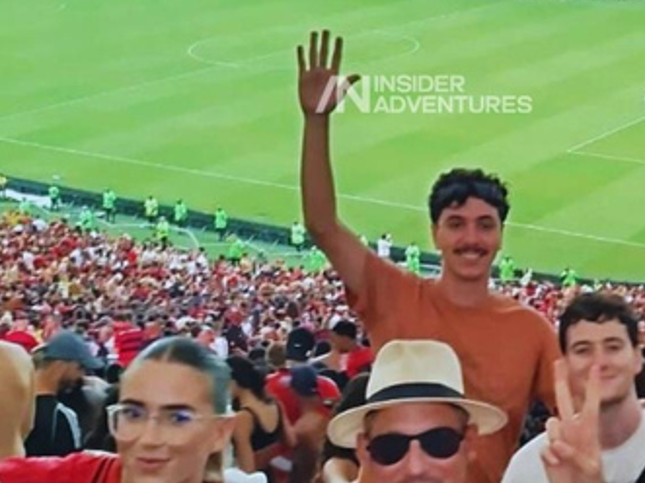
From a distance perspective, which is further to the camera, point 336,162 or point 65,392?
point 336,162

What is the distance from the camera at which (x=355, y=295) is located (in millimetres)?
5899

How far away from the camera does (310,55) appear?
6399 millimetres

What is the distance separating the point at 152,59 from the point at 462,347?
40408 millimetres

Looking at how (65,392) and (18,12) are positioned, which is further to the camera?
(18,12)

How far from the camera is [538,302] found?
21.4 metres

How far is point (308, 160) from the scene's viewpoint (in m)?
6.15

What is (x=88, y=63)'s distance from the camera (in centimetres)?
4503

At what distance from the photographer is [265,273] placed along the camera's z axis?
24630mm

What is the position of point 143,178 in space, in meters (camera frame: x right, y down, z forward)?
(-3.90, -1.38, 32.93)

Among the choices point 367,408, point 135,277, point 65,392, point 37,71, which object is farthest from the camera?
point 37,71

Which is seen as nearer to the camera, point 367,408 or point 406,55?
point 367,408

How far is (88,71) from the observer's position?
43889mm

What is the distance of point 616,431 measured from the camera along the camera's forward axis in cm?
471

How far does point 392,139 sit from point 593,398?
106 ft

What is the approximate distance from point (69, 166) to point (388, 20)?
63.8 ft

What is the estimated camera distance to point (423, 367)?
3.98 m

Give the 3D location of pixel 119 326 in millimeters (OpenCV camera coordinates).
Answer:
(-2291, 963, 17097)

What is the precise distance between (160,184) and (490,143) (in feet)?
25.9

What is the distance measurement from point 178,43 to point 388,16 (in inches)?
317

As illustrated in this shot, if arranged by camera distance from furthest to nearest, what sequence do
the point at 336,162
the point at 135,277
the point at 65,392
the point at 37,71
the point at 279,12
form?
the point at 279,12, the point at 37,71, the point at 336,162, the point at 135,277, the point at 65,392

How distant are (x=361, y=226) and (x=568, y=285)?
6.27 m

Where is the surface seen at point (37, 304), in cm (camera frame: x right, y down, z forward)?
(-409, 92, 2183)
